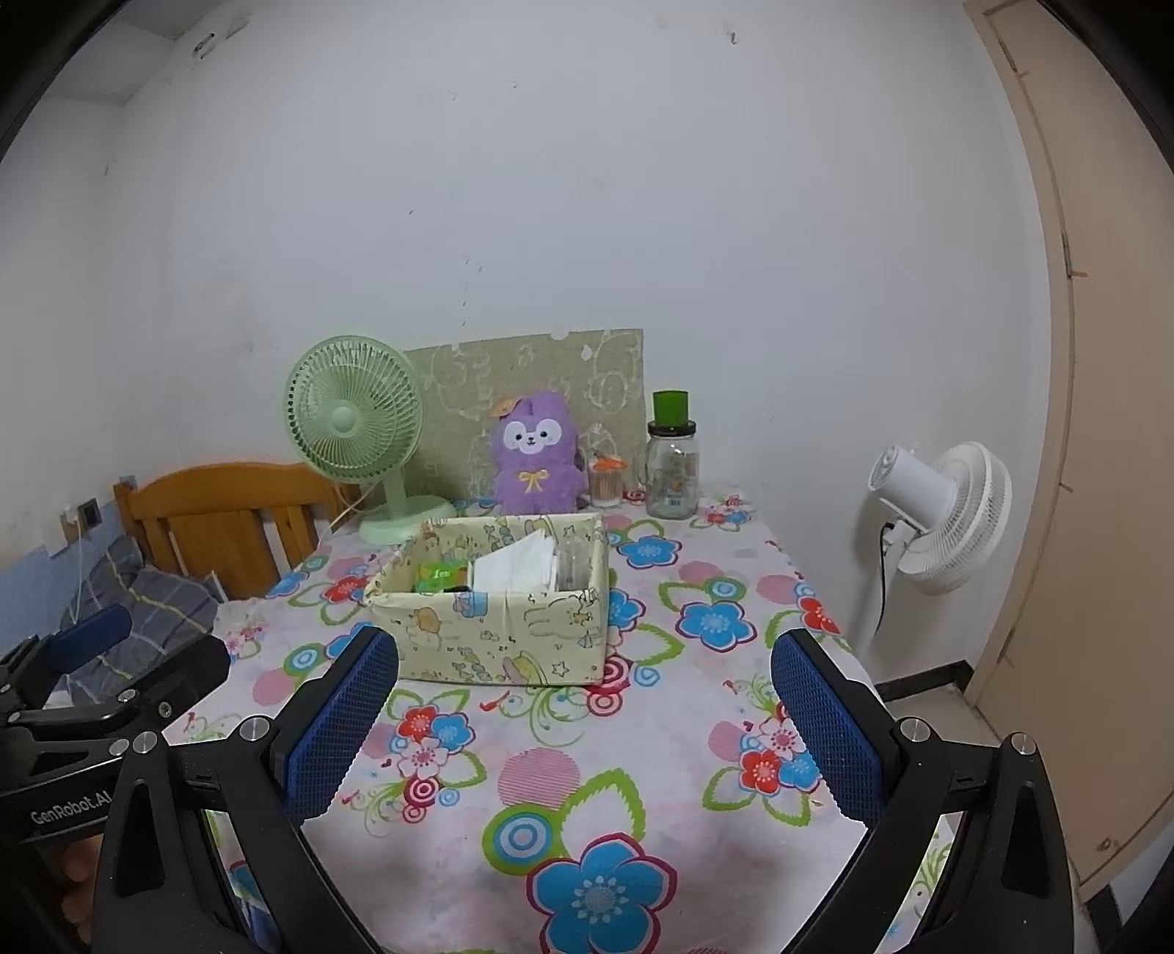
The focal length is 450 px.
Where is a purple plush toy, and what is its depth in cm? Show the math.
Location: (536, 439)
Opposite edges: (492, 455), (575, 451)
Span in the image = sqrt((575 - 492)**2 + (455 - 451)**2) = 83 px
Physical span ~ 13.3 cm
Distance = focal length * physical span / span in the image = 450 * 13.3 / 83 = 72.1 cm
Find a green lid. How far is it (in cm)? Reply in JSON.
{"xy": [670, 405], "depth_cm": 62.3}
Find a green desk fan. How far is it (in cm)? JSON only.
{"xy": [352, 392], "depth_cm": 53.7}
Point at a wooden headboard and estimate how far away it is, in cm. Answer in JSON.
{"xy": [210, 508], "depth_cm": 81.6}
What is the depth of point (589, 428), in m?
0.777
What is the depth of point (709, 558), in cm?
55.0
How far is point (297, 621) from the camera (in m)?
0.461
